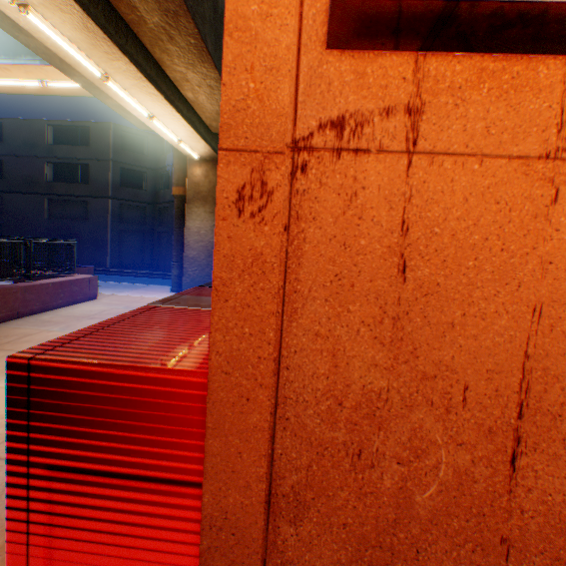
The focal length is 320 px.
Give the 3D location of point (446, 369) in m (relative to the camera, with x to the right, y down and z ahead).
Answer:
(0.49, 0.26, 0.97)

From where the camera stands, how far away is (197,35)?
6.49m

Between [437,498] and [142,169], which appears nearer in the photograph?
[437,498]

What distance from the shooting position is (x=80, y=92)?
11.4 metres

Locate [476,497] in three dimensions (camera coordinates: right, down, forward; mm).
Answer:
(590, 651, 1004)

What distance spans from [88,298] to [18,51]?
324 inches

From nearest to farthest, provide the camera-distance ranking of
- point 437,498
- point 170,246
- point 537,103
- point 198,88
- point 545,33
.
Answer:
point 545,33 < point 537,103 < point 437,498 < point 198,88 < point 170,246

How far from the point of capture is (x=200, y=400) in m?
1.21

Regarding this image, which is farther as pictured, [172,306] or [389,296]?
[172,306]

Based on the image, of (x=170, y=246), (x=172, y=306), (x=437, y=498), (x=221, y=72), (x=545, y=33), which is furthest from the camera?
(x=170, y=246)

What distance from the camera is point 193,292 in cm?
297

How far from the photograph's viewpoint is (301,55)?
0.89 m

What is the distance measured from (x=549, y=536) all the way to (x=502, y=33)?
1.43 metres

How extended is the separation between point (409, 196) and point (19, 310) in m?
11.3

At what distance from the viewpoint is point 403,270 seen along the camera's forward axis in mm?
940

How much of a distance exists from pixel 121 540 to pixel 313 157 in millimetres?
1592

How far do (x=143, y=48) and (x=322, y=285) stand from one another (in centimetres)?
862

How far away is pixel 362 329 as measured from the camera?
3.17ft

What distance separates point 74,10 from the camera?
16.7ft

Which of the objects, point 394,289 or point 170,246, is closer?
point 394,289

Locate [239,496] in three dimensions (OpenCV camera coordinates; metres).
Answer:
(-0.14, 0.68, 1.05)

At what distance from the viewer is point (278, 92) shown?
0.90m

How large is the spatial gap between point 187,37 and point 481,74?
7812 millimetres
